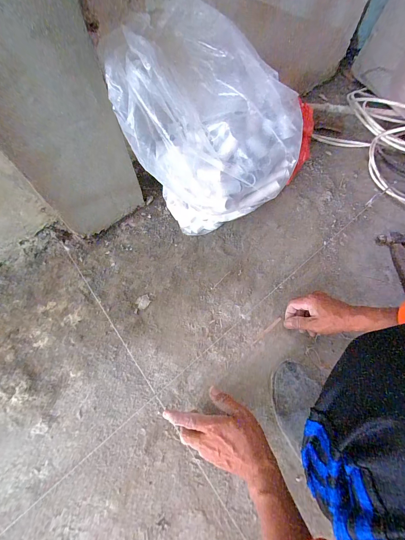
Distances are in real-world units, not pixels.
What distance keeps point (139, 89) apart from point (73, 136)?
12.5 cm

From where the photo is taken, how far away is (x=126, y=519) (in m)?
0.465

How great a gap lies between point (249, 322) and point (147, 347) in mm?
211

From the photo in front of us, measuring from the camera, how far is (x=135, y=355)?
1.791ft

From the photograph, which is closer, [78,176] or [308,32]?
[78,176]

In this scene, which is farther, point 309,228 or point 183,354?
point 309,228

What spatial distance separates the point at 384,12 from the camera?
30.07 inches

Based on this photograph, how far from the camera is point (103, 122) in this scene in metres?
0.414

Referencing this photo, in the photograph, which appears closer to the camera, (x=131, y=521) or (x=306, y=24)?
(x=131, y=521)

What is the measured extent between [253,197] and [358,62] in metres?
0.795

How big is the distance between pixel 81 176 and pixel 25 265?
260 mm

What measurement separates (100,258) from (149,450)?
1.260 ft

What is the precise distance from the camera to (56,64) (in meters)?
0.321

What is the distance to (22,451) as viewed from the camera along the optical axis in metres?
0.501

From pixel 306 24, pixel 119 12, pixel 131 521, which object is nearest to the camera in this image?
pixel 119 12

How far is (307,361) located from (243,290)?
18.8cm

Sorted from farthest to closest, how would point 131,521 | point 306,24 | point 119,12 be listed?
1. point 306,24
2. point 131,521
3. point 119,12

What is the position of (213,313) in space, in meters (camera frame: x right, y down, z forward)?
(0.026, 0.090, 0.574)

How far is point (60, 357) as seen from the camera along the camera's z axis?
0.546 metres

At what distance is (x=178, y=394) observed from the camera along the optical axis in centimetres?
52.5

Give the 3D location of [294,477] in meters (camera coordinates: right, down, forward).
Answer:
(0.160, 0.353, 0.482)

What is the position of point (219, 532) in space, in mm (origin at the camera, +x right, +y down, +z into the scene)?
(29, 411, 460)

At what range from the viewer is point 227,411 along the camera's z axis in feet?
1.501
